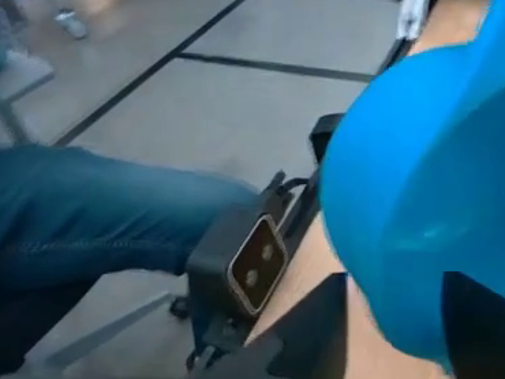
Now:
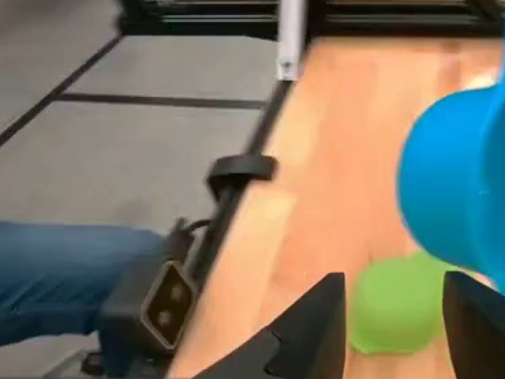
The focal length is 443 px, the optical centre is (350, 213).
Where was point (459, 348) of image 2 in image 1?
on the gripper
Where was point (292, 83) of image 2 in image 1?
[408, 44]
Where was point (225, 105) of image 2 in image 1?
[329, 74]
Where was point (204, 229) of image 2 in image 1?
[301, 188]
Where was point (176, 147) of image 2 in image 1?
[278, 112]
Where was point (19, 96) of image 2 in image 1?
[146, 51]
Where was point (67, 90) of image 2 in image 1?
[187, 49]
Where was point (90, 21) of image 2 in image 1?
out of view
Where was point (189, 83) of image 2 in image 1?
[296, 50]
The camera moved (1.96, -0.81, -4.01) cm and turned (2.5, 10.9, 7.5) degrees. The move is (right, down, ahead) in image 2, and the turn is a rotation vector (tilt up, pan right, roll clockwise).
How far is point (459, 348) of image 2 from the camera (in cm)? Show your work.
Match in image 1: it moves with the camera, so can't triangulate
Estimated depth ~ 9.2 cm
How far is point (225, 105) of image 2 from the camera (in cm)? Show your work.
Match in image 1: (329, 74)
Lens distortion: small
With the camera's turn undone = (329, 74) rotated by (-2.5, -10.9, -7.5) degrees = (226, 101)
Disparity in y = 101 - 105 = -4 px, too small to triangulate
Estimated depth ~ 195.6 cm
